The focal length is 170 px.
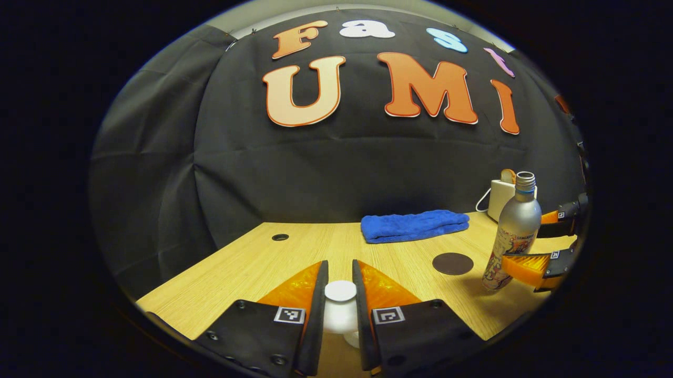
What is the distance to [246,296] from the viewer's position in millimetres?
214

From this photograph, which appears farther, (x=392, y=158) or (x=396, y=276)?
(x=392, y=158)

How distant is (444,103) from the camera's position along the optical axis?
1.381 feet

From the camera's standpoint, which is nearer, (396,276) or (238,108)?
(396,276)

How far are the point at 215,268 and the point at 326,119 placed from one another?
0.584 meters

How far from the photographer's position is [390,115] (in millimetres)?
480

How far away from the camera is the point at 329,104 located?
486 millimetres

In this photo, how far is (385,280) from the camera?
0.330ft

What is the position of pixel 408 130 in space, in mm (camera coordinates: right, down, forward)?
(235, -235, 489)

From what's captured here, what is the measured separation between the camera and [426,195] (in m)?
0.556

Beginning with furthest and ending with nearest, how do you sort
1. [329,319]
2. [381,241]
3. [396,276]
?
[381,241] > [396,276] > [329,319]

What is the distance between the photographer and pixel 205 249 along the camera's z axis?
54.2 cm

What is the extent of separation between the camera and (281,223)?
25.43 inches

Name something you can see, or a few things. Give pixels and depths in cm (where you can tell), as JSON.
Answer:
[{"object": "wooden table", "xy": [252, 262], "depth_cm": 34.0}, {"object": "bottle", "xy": [512, 236]}, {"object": "white lid", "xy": [340, 290], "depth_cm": 9.0}]

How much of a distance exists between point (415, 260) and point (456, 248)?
0.124 m

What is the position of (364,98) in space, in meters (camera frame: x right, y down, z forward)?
(0.088, -0.354, 0.470)

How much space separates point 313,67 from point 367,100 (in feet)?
0.808

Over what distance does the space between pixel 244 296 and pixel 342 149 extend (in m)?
0.529
